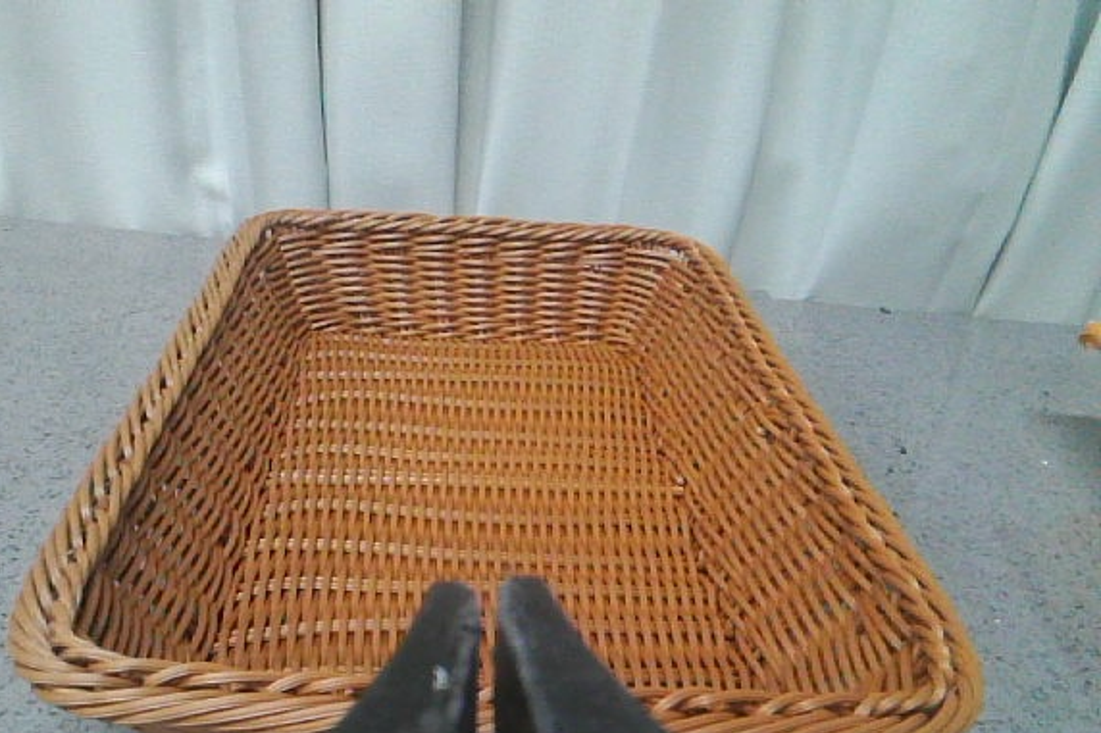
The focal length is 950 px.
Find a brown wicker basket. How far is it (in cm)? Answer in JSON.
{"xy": [160, 674], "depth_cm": 21.0}
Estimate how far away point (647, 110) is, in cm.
56.6
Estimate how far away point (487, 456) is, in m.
0.401
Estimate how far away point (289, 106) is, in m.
0.568
